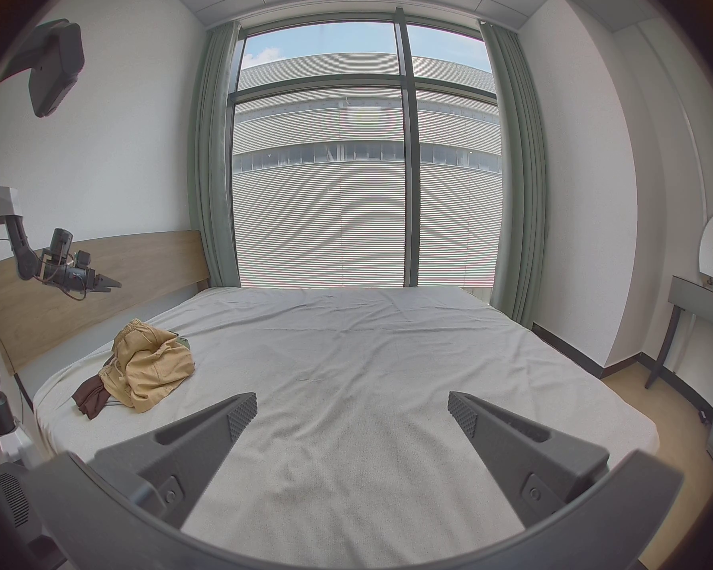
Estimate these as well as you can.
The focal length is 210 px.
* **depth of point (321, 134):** 1.37 metres
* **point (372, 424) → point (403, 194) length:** 1.52 metres
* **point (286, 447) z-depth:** 0.32 metres
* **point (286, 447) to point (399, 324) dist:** 0.64 metres
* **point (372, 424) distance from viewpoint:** 0.38 metres
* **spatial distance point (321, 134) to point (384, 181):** 0.61 metres
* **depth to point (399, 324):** 0.86 metres
